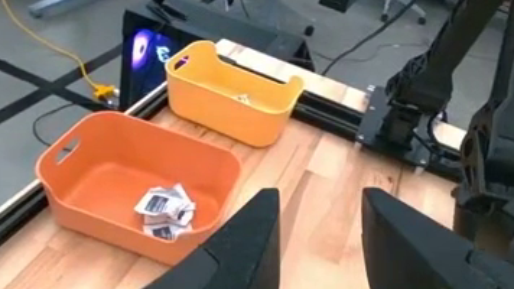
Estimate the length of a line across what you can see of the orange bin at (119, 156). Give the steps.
Actual span ~ 15.4 cm
Edge pixels: (111, 244), (154, 124)
Apparent span = sqrt((154 - 111)**2 + (244 - 124)**2) = 127 px
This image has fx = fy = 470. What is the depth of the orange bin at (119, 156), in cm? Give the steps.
Distance = focal length * actual span / apparent span = 470 * 15.4 / 127 = 57.0 cm
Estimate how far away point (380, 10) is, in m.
3.892
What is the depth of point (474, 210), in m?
0.422
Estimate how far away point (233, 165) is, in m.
0.571
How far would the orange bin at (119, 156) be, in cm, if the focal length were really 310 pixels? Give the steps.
Distance = focal length * actual span / apparent span = 310 * 15.4 / 127 = 37.6 cm
